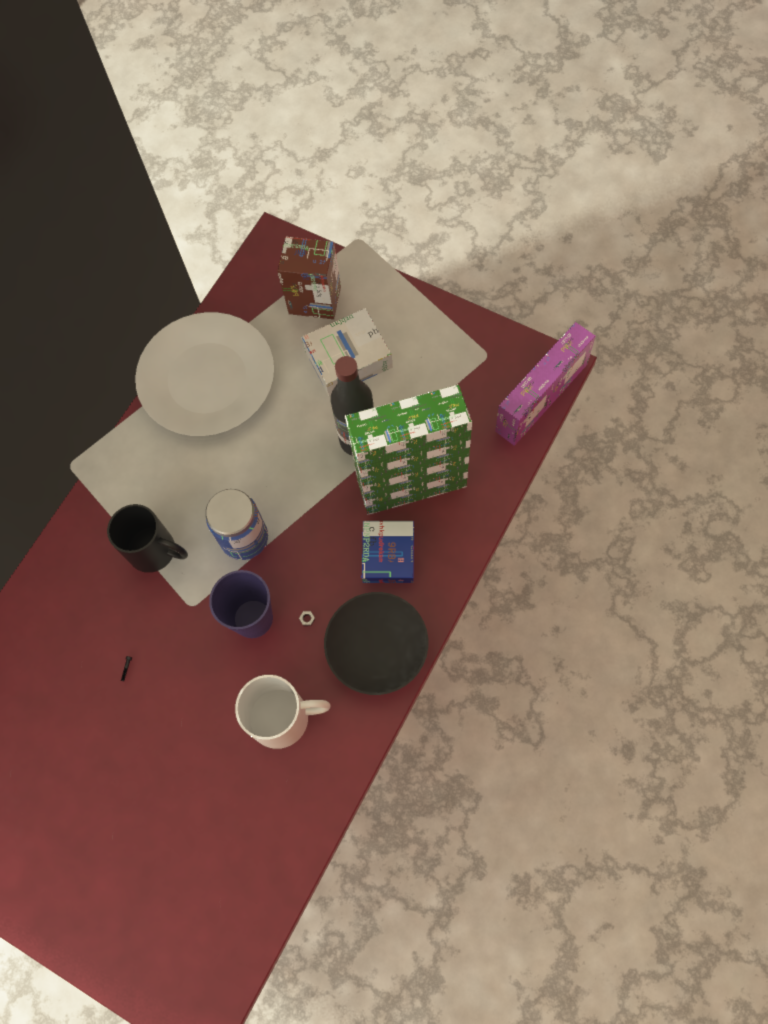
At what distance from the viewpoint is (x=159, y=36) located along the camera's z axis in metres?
2.79

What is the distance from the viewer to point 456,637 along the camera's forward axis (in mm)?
2132

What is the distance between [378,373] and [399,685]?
0.50m

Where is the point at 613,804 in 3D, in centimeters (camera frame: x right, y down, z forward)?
(47.2, 60.1, 199.5)

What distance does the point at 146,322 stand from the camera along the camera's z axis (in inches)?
79.20

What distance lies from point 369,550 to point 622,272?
136.7cm

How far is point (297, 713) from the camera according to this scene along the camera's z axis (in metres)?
1.26

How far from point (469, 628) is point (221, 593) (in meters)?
0.91

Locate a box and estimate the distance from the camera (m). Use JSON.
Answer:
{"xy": [347, 341], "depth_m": 1.518}

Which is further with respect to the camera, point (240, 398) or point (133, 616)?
point (240, 398)

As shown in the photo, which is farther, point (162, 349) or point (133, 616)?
point (162, 349)

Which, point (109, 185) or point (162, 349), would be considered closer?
point (162, 349)

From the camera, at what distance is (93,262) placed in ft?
5.75

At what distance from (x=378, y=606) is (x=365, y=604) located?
0.02 m

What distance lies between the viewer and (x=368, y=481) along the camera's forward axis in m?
1.34

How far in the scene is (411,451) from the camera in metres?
1.29

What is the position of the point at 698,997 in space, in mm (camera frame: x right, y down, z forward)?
(604, 933, 1864)

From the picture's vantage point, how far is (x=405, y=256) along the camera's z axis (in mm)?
2485
